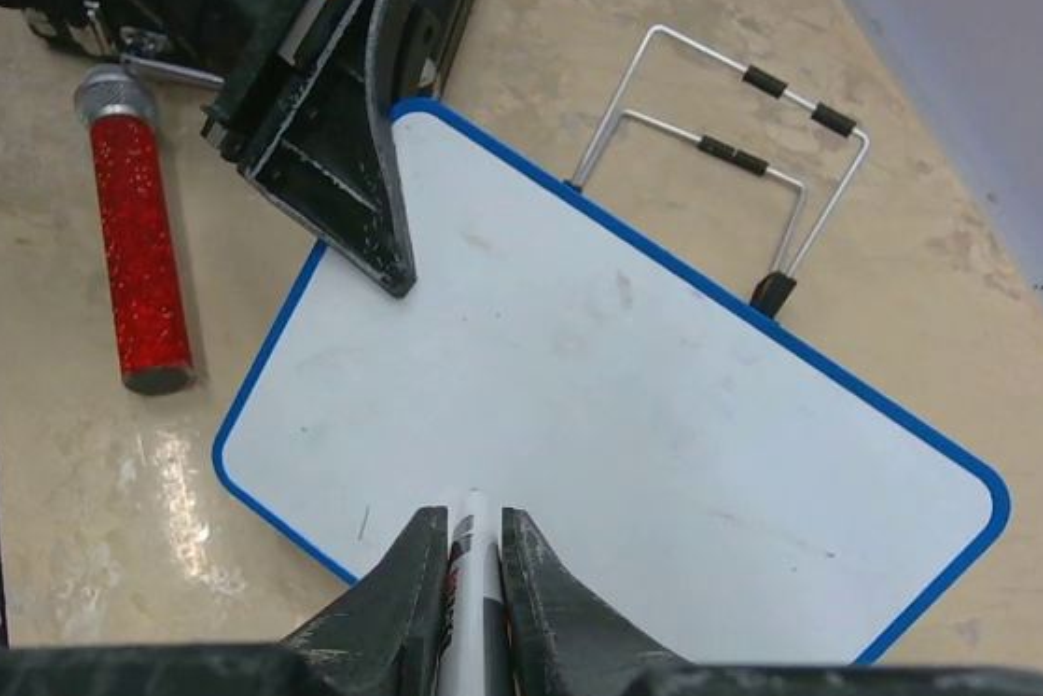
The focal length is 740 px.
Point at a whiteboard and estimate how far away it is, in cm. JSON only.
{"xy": [743, 499], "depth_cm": 29.7}
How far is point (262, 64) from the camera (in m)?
0.29
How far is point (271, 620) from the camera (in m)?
0.40
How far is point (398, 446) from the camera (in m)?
0.34
